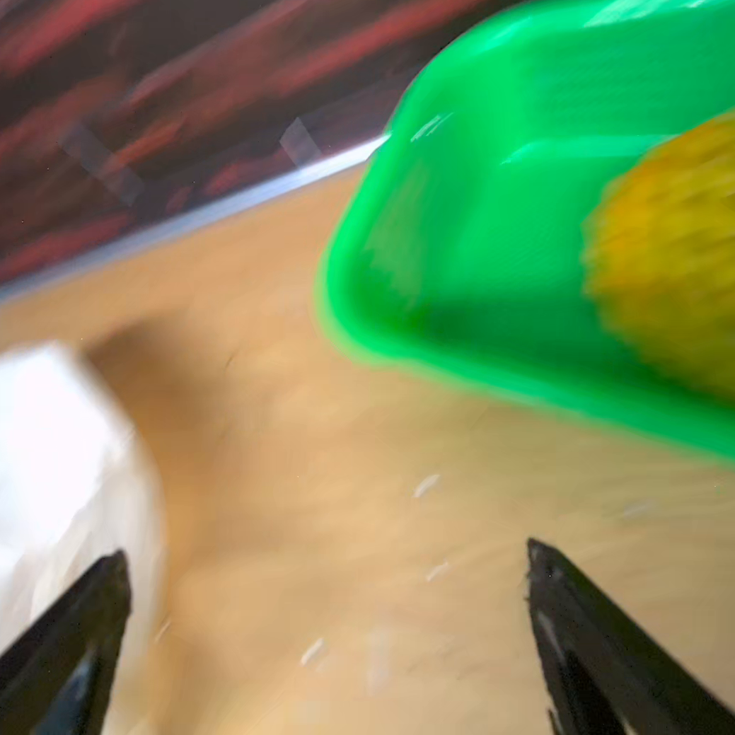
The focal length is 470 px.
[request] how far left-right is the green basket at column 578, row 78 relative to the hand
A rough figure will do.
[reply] About 0.18 meters to the right, I think.
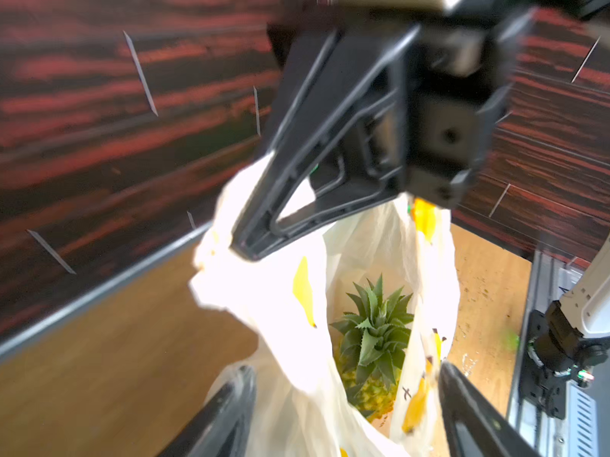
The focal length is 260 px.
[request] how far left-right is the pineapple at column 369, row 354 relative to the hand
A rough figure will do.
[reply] About 0.03 meters to the right, I think.
